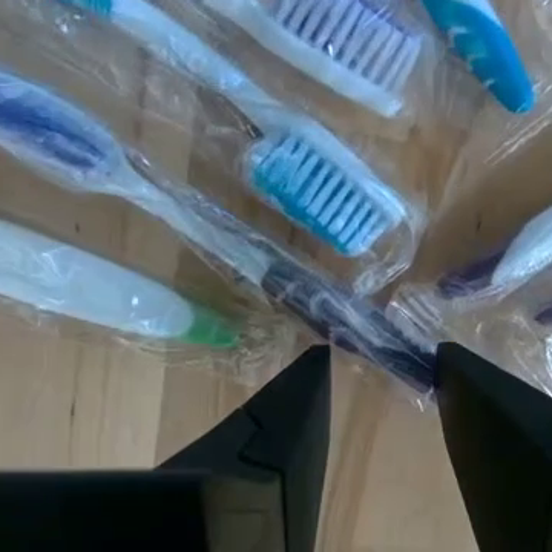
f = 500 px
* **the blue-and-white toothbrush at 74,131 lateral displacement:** 57 millimeters left
